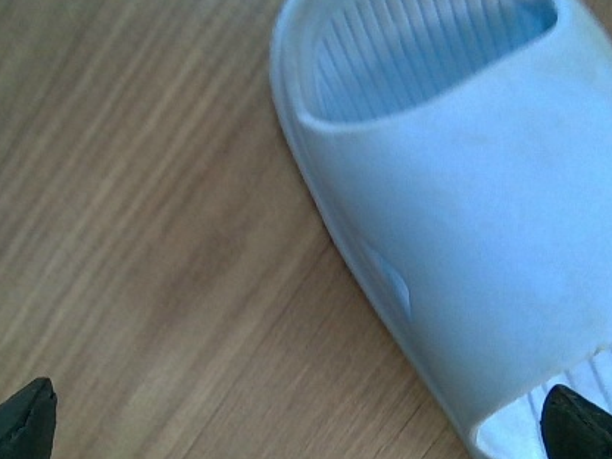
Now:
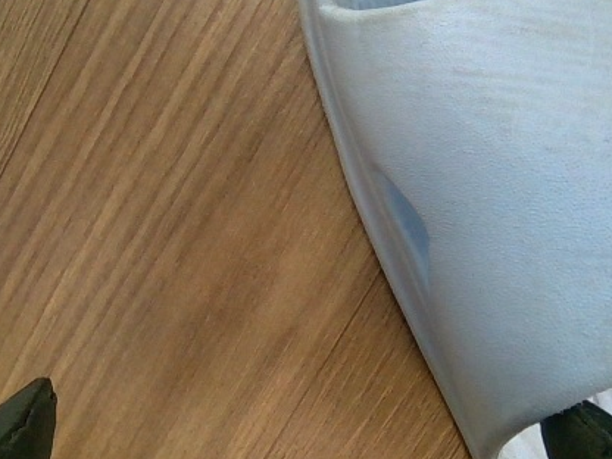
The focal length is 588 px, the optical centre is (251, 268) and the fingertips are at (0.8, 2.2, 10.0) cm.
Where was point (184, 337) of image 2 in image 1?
[165, 294]
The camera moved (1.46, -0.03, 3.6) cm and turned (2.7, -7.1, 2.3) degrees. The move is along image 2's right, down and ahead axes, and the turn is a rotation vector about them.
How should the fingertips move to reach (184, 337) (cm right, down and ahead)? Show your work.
Match in image 1: (165, 294)
Lens distortion: small
Corrected for the turn = (165, 294) rotated by (-2.7, 7.1, -2.3) degrees = (240, 323)
Disparity in x = 240 - 184 = 56 px
Pixels from centre = 240 - 251 = -11 px
Depth = (focal length * move right - pixels from centre * move ahead) / disparity = (588 * 1.46 - (-11) * 3.6) / 56 = (858.48 - (-39.6)) / 56 = 898.08 / 56 = 16.0 cm
Right of the camera = (x - centre x) * depth / focal length = (184 - 251) * 16.0 / 588 = -1.8 cm
Down from the camera = (y - centre y) * depth / focal length = (337 - 268) * 16.0 / 588 = 1.9 cm
Offset = (right, down, depth) - fingertips = (-1.8, 1.9, 16.0) - (0.8, 2.2, 10.0) = (-2.6, -0.3, 6.0) cm
Between the fingers? no
